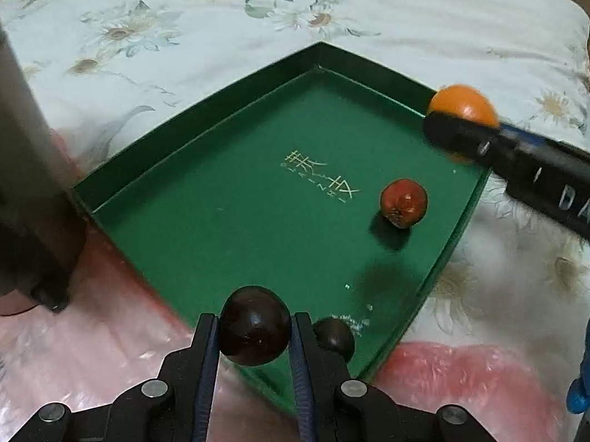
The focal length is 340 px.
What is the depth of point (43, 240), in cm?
18.9
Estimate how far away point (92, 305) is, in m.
0.199
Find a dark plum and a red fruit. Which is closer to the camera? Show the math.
Dark plum: pixel (253, 325), depth ~ 11.0 cm
Red fruit: pixel (402, 202), depth ~ 20.4 cm
Comparison: 11.0 < 20.4
Answer: dark plum
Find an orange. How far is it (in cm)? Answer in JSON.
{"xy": [464, 106], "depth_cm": 13.5}
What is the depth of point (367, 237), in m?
0.220
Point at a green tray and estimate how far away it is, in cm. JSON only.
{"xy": [194, 139], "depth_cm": 27.8}
